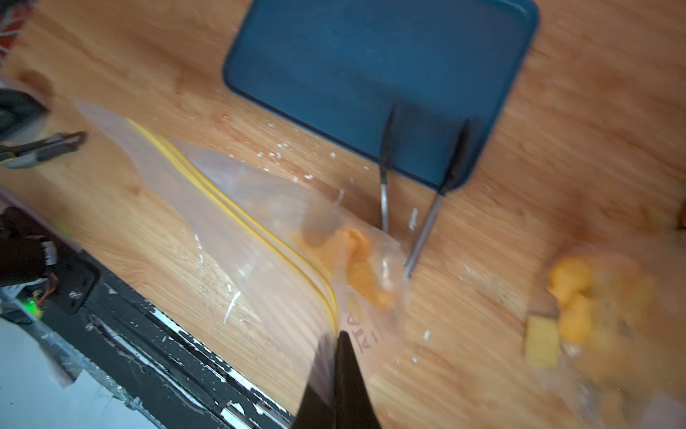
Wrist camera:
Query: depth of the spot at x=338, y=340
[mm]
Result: 89
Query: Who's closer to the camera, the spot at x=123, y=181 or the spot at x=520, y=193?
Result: spot at x=520, y=193
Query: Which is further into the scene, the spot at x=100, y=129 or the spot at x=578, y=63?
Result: spot at x=100, y=129
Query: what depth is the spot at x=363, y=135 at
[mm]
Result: 337
